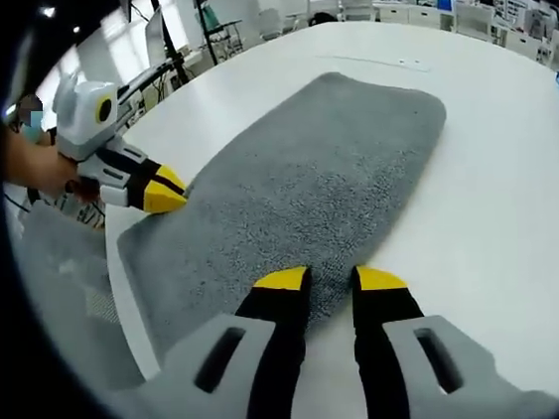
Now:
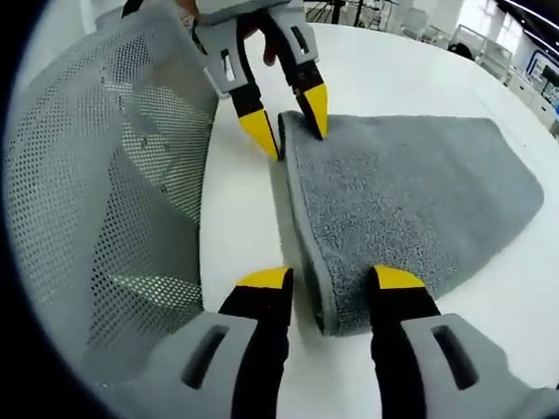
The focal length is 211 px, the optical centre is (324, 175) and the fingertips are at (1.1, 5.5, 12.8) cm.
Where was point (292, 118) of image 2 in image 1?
[127, 235]
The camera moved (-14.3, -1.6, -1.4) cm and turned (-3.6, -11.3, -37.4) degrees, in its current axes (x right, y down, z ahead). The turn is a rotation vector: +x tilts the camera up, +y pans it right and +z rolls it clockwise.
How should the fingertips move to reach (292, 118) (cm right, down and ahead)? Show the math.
Match in image 1: (127, 235)
Lens distortion: too large to triangulate
Depth by eye ≈ 19.6 cm
Right of the camera ≈ -3.1 cm
Down from the camera ≈ -5.5 cm
From the fingertips = (right, down, depth) - fingertips = (-3.1, -5.5, 19.6) - (1.1, 5.5, 12.8) = (-4.2, -11.0, 6.8) cm
Between the fingers? no
